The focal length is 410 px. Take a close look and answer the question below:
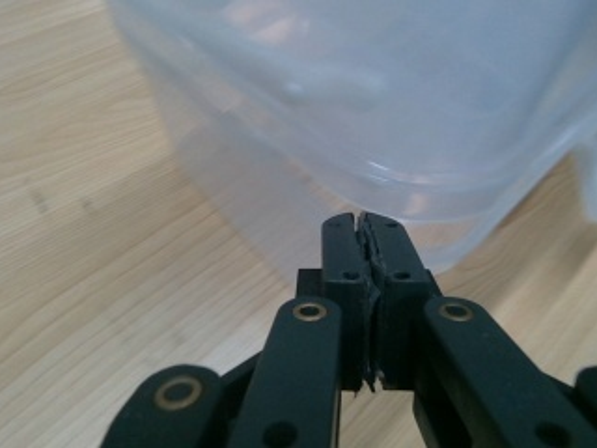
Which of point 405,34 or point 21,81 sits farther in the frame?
point 405,34

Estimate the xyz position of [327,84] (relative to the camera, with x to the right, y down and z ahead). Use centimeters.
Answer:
(2.2, -10.5, 30.4)

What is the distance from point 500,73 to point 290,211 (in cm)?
23.2

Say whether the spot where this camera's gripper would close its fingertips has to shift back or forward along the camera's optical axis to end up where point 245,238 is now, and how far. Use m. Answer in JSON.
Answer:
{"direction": "forward", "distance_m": 0.124}

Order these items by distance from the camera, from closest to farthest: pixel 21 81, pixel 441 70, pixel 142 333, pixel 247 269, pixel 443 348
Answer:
pixel 443 348, pixel 142 333, pixel 247 269, pixel 21 81, pixel 441 70

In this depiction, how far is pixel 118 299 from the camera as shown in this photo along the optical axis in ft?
0.704

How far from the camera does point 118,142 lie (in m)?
0.266

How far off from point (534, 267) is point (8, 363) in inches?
11.26

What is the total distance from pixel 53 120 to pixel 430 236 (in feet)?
0.838

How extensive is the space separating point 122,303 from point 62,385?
44mm

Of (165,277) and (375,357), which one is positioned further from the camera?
(165,277)

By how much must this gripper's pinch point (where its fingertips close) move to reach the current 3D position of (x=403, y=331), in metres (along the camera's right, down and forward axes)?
(0.006, 0.014, -0.033)

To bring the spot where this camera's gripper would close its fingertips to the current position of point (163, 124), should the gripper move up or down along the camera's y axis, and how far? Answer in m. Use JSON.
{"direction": "up", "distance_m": 0.075}

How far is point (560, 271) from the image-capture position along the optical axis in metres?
0.238

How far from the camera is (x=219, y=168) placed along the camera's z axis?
10.25 inches

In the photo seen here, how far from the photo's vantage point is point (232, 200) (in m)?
0.249

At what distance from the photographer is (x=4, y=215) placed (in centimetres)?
23.5

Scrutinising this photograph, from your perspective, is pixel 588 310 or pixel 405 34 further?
pixel 405 34

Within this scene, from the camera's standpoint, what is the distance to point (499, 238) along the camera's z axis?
247 mm

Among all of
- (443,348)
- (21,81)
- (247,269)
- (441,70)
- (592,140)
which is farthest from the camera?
(441,70)

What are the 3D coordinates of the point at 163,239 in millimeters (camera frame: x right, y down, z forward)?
(-76, 9, 233)

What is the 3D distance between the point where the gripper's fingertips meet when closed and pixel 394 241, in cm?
2.0

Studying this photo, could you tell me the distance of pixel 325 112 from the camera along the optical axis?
0.297 metres

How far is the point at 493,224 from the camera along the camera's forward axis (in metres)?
0.252

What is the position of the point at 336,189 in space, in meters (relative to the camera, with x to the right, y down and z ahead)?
(0.025, -0.023, 0.264)

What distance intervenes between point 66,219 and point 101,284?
4.8 cm
